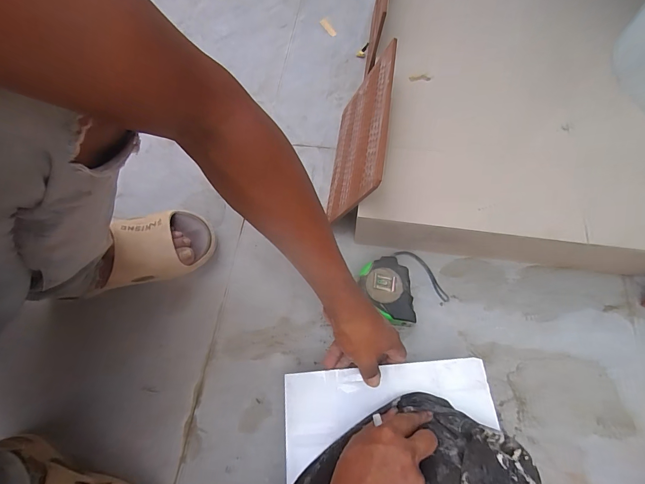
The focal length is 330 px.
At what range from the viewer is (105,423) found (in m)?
0.473

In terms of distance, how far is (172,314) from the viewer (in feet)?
1.700

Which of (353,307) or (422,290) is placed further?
(422,290)

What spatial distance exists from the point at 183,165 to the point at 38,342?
13.38 inches

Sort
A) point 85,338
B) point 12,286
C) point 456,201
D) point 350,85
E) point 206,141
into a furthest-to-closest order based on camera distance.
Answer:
point 350,85
point 85,338
point 456,201
point 12,286
point 206,141

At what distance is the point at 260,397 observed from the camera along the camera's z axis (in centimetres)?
47.5

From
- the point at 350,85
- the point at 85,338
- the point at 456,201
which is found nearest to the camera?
the point at 456,201

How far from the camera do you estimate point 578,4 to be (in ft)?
1.811

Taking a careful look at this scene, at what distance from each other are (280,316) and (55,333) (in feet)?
1.062

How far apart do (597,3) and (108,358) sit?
97.1 cm

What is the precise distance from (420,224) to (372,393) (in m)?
0.222

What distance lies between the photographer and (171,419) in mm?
472

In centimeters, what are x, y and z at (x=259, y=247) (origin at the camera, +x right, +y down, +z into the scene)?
(-10.3, 0.8, 55.5)

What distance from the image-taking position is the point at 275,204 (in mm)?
278

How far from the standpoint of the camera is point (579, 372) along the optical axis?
45.3cm

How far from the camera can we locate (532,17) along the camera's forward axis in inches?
21.97

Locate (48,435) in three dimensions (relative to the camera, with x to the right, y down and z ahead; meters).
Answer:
(-0.363, 0.256, 0.465)

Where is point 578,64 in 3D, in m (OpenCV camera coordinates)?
(0.415, -0.287, 0.519)

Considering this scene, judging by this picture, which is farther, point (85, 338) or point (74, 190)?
point (85, 338)

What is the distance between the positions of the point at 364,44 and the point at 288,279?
20.43 inches

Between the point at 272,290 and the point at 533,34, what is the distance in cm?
60.7

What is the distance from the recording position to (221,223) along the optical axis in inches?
22.70

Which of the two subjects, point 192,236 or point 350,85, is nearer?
point 192,236
